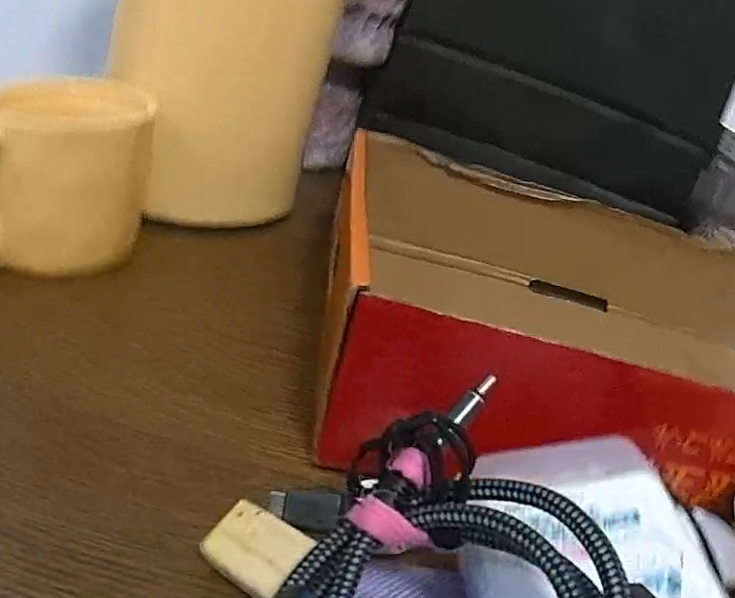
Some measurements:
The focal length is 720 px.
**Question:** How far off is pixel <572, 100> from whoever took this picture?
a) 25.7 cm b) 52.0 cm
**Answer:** b) 52.0 cm

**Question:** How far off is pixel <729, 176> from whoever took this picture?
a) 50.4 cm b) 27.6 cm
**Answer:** a) 50.4 cm

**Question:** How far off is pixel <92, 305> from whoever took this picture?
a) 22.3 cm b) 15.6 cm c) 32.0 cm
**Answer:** c) 32.0 cm

